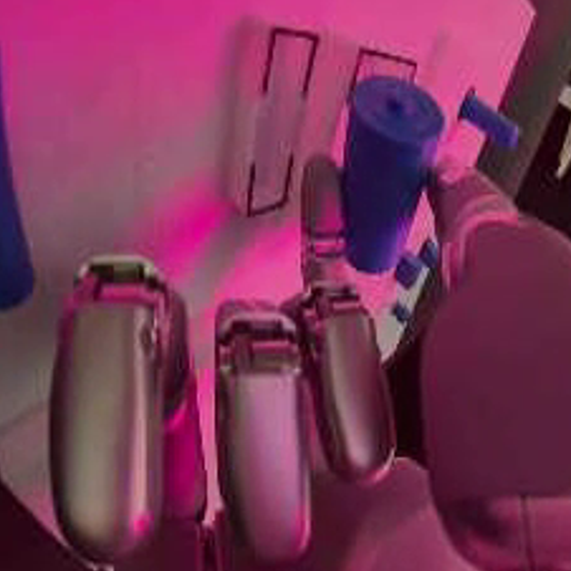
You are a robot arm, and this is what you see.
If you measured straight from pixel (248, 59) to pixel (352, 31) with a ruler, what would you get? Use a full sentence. Pixel (352, 31) lies at a distance from pixel (248, 59) of about 5.0 centimetres.
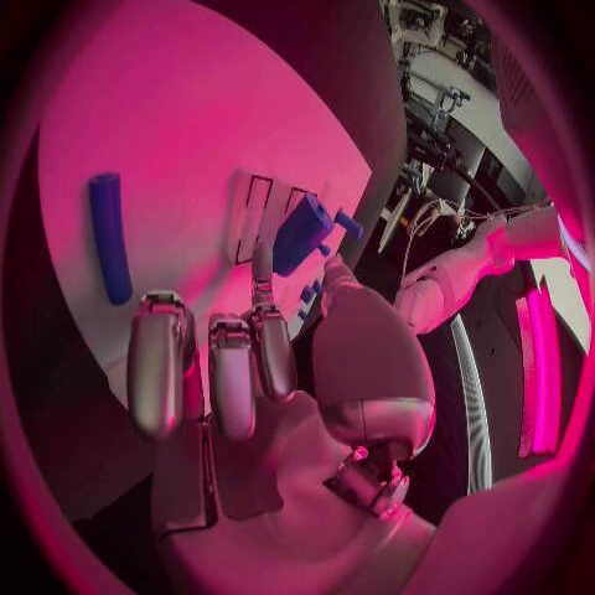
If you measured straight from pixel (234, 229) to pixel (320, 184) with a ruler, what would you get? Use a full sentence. Pixel (320, 184) lies at a distance from pixel (234, 229) of about 11.3 centimetres.
